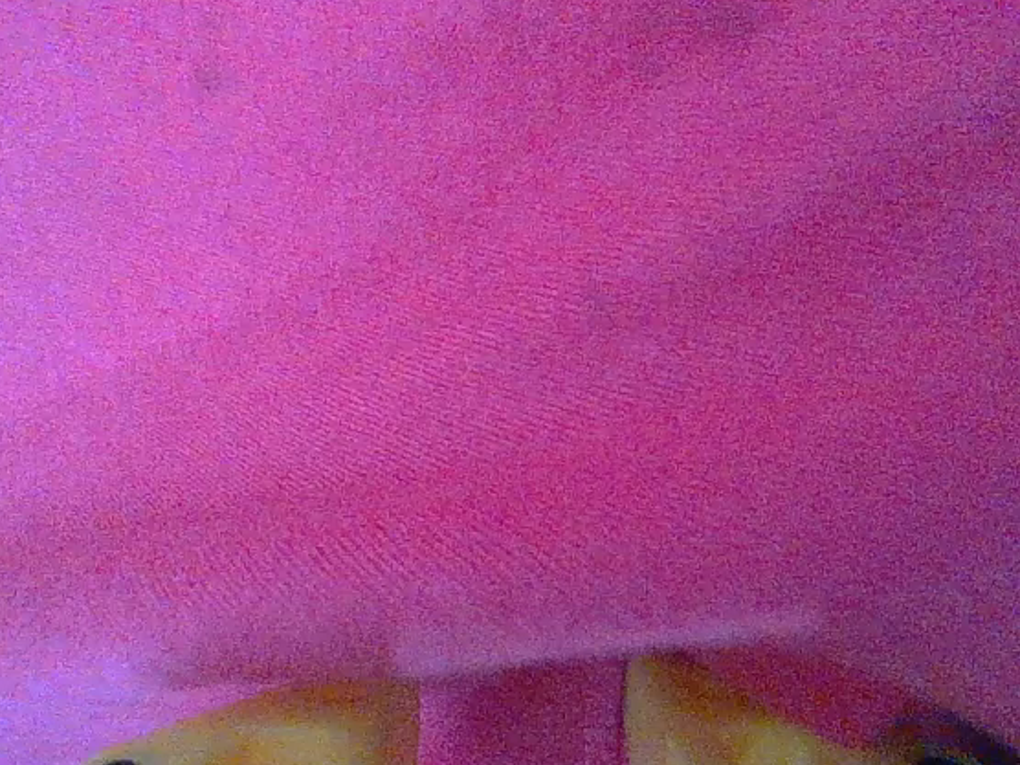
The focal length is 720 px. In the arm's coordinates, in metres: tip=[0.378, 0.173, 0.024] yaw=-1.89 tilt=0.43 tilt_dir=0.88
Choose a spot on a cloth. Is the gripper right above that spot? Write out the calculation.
Cloth: pixel (437, 332)
Going straight down, the gripper lands at: (524, 683)
Gap right in the picture: about -0.013 m
Gap up in the picture: about 0.044 m
Picture right, in the arm's axes = (cos(yaw), sin(yaw)) = (cos(-1.89), sin(-1.89)) = (-0.314, -0.949)
Picture up, in the arm's axes = (-sin(yaw), cos(yaw)) = (0.949, -0.314)
Move = gap right * picture right + gap up * picture up = -0.013 * (-0.314, -0.949) + 0.044 * (0.949, -0.314) = (0.046, -0.001) m
New position = tip + move = (0.378, 0.173) + (0.046, -0.001) = (0.424, 0.172) m
Length of the move = sqrt(0.046^2 + (-0.001)^2) = 0.046 m
Lined up (within 0.02 m)? 0.046 >= 0.02, so no
